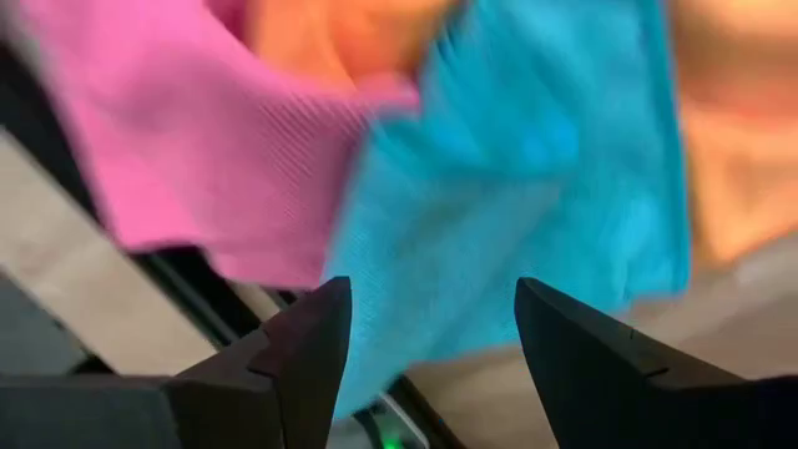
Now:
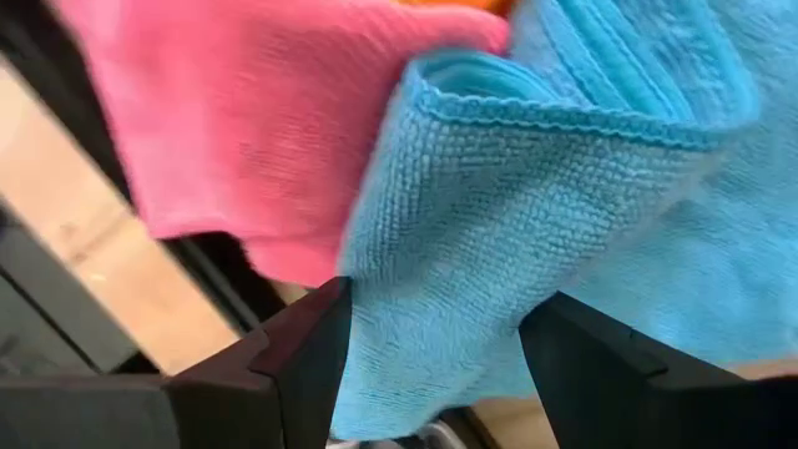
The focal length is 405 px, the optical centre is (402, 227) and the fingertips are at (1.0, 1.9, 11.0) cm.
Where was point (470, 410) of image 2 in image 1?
[405, 377]
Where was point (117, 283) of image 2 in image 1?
[71, 294]
